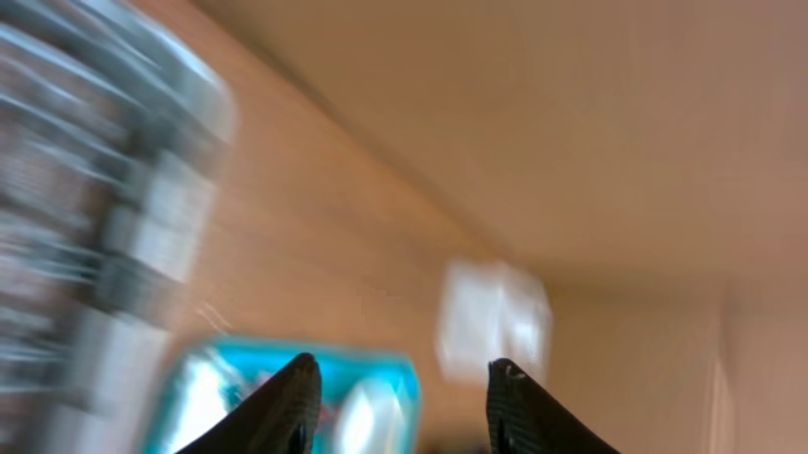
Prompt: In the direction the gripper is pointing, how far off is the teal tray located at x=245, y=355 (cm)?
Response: 23.2

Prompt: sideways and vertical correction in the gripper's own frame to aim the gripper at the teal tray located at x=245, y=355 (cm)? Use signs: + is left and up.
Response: [15.6, -21.5]

